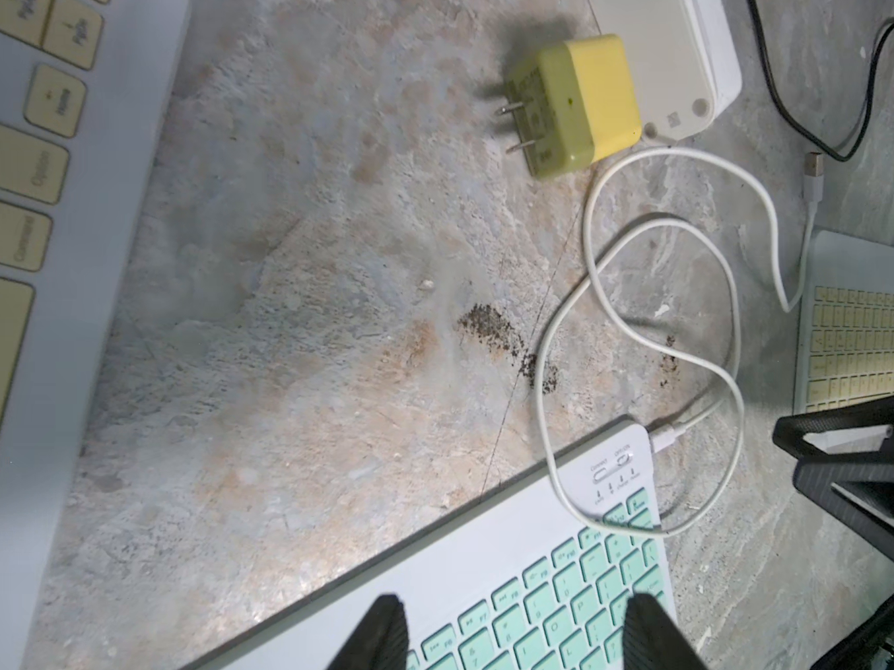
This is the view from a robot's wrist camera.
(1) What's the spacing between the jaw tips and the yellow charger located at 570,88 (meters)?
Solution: 0.166 m
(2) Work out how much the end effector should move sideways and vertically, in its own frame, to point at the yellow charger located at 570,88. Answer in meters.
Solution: 0.022 m to the right, 0.099 m up
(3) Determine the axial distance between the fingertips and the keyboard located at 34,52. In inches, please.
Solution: 2.9 in
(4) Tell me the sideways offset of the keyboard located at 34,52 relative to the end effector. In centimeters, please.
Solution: 12.2 cm to the left
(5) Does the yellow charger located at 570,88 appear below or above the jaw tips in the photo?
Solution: above
